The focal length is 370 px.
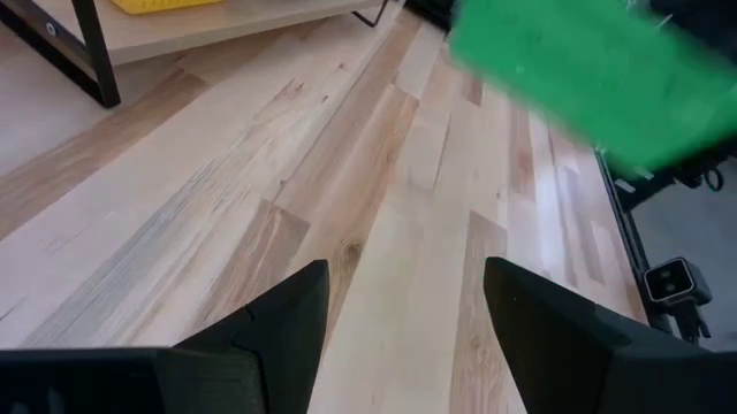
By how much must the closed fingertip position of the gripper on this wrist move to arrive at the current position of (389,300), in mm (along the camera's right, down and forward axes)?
(2, 46, 158)

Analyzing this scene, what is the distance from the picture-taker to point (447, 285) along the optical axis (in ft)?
0.988

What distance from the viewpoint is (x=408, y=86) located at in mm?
479

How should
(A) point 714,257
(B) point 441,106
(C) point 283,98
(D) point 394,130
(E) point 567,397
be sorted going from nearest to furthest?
(E) point 567,397 → (C) point 283,98 → (D) point 394,130 → (B) point 441,106 → (A) point 714,257

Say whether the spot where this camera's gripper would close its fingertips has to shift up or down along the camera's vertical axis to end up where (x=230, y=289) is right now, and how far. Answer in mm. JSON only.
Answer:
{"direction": "down", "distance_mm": 28}

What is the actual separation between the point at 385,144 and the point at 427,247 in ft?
0.401

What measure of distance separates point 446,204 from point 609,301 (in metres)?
0.207

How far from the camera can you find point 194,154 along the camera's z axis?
26.9cm

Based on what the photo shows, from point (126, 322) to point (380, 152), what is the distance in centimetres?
25.3

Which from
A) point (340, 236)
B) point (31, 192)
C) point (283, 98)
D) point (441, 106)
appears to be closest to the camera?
point (31, 192)

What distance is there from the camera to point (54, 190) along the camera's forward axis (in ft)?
0.692

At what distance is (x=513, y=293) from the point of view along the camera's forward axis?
0.088 m

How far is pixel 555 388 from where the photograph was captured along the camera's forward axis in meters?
0.072

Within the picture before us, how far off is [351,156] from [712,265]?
3.497 m

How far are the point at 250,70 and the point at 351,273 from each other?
22.4 cm

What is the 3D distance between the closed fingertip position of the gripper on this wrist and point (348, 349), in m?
0.143

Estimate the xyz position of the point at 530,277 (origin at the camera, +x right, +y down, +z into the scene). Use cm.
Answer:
(3.8, 1.6, 8.9)

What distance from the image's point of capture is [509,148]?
0.503 meters

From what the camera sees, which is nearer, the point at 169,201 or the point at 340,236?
the point at 169,201

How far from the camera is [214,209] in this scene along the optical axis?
249 mm

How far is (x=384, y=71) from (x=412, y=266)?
28.5cm

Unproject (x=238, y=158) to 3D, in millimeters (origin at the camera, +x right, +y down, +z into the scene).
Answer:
(-102, -40, 285)

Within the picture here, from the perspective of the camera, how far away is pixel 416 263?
0.986 ft

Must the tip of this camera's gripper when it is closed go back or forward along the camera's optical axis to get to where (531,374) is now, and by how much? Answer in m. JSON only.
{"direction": "back", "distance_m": 0.028}

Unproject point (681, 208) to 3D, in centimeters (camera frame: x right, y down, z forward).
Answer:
(254.6, -1.8, 304.1)

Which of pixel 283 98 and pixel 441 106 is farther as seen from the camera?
pixel 441 106

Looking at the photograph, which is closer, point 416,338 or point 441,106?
point 416,338
